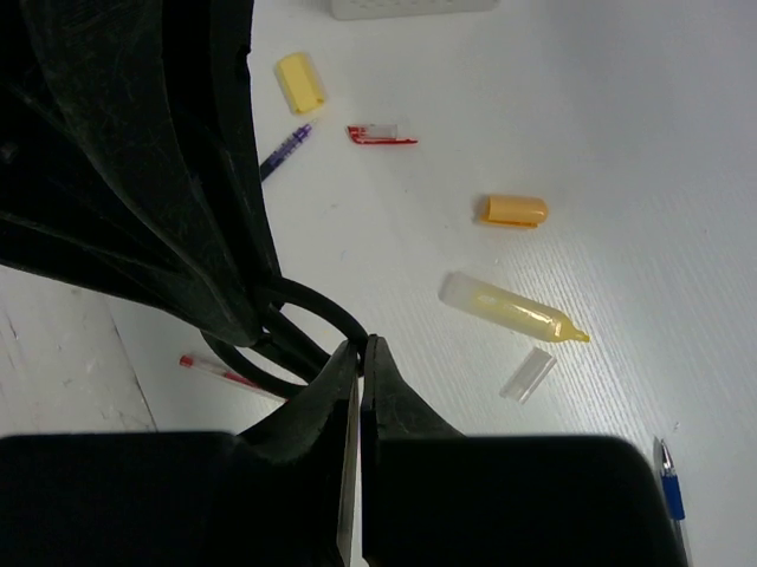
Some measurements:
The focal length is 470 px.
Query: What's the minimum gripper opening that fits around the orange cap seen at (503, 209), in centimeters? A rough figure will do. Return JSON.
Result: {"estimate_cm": 2}
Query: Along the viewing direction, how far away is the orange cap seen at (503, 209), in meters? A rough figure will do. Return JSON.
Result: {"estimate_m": 0.31}
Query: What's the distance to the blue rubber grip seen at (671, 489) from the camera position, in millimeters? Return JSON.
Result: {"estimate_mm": 319}
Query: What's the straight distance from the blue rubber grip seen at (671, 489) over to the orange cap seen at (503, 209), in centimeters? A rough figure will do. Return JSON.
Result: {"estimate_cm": 23}
